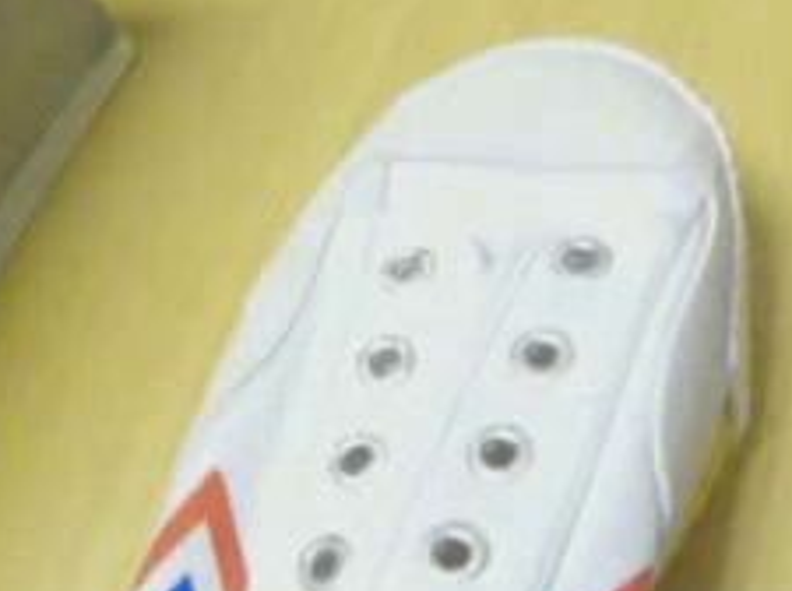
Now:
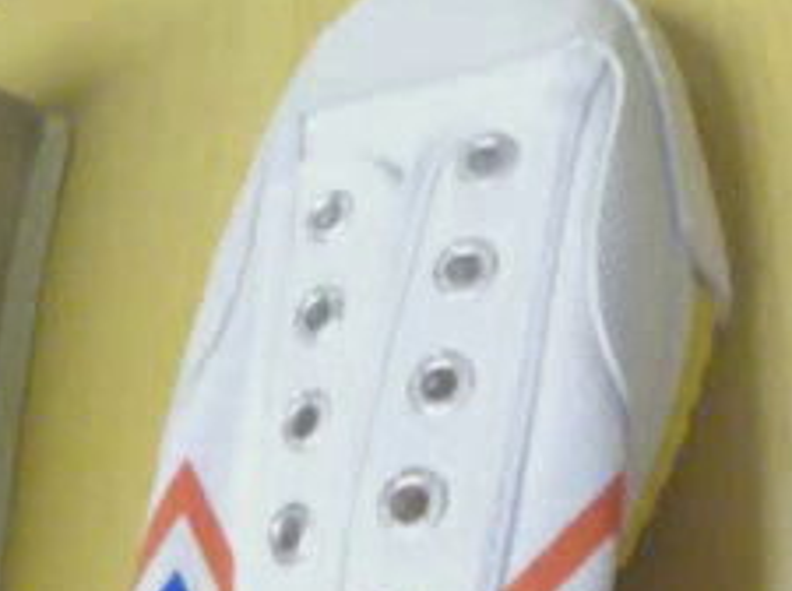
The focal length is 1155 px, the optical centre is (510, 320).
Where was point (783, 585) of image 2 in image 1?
out of view
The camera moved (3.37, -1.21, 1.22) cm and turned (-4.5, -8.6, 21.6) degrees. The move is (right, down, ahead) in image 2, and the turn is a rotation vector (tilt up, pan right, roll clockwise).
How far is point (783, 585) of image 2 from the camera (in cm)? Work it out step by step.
Same point in image 1: out of view, so can't triangulate
Depth ≈ 17.1 cm
